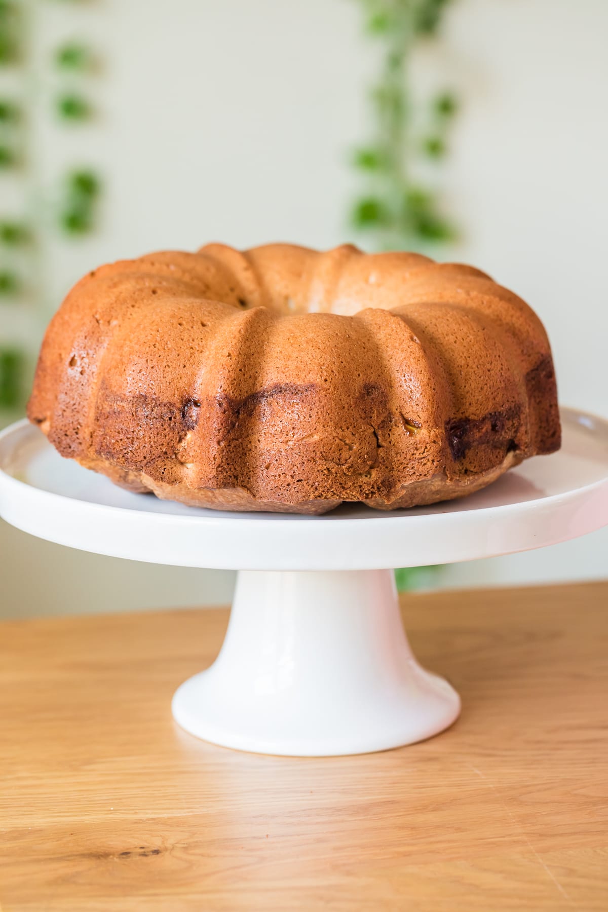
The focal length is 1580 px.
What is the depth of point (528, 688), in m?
0.846
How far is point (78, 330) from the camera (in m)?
0.758
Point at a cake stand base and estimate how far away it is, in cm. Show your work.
Pixel: (314, 671)
Edges: (178, 690), (446, 682)
Apparent size = sqrt((446 - 178)^2 + (690 - 682)^2) = 268 px
Physical size: about 13.3 cm
Distance from the camera = focal length * physical size / apparent size = 1580 * 13.3 / 268 = 78.4 cm
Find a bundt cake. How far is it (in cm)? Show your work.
Pixel: (297, 378)
Edges: (38, 371), (553, 386)
Apparent size = sqrt((553 - 38)^2 + (386 - 371)^2) = 515 px
Physical size: about 23.3 cm
Distance from the camera = focal length * physical size / apparent size = 1580 * 23.3 / 515 = 71.5 cm
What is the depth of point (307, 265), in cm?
85.5
